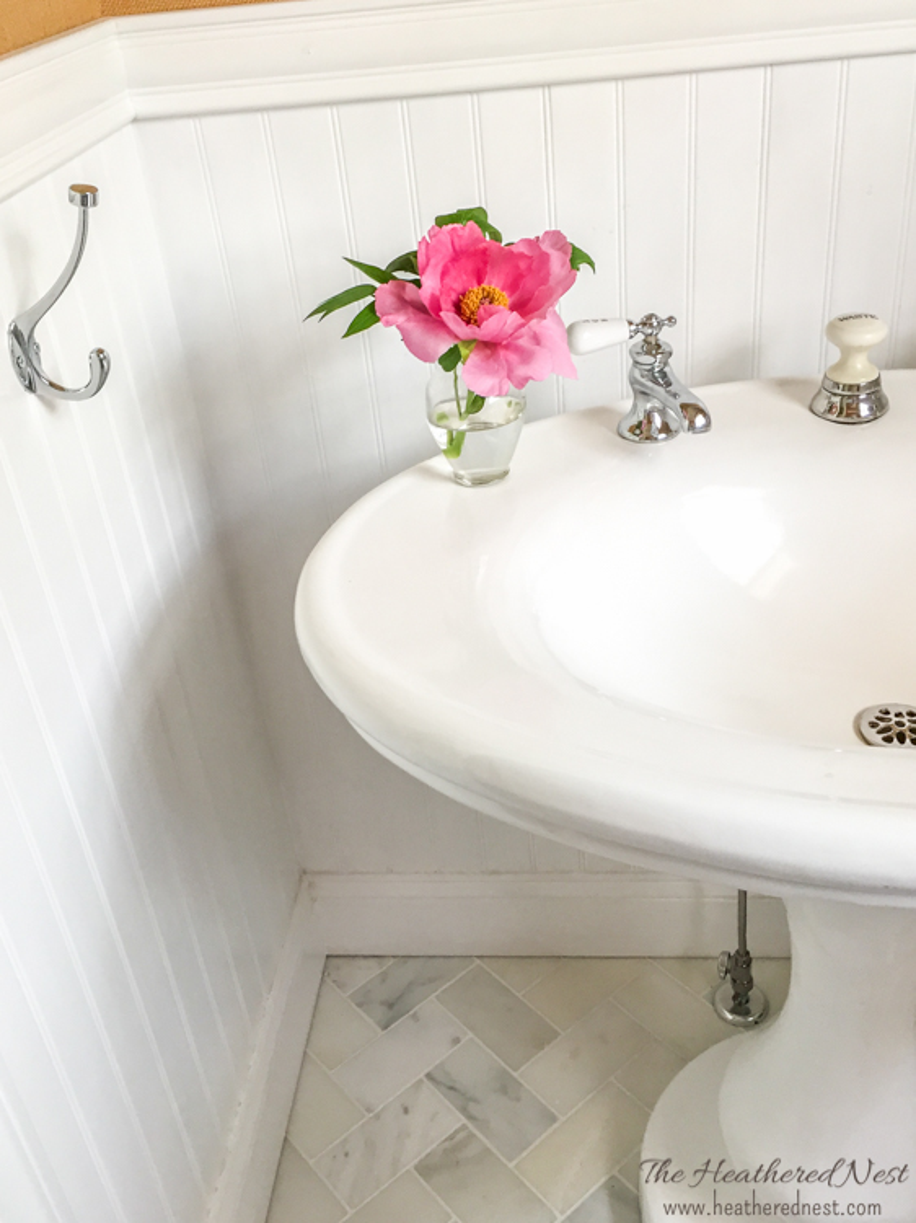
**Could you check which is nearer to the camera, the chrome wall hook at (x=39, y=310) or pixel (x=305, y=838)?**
The chrome wall hook at (x=39, y=310)

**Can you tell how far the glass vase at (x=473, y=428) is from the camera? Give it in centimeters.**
113.9 centimetres

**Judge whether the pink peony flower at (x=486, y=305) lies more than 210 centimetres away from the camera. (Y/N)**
N

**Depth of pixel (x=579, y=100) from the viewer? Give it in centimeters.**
122.6 centimetres

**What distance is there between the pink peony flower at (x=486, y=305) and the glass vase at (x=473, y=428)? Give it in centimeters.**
9.8 centimetres

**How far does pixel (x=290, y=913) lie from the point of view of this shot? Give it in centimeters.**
159.4 centimetres

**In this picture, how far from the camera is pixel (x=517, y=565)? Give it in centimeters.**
107.2 centimetres

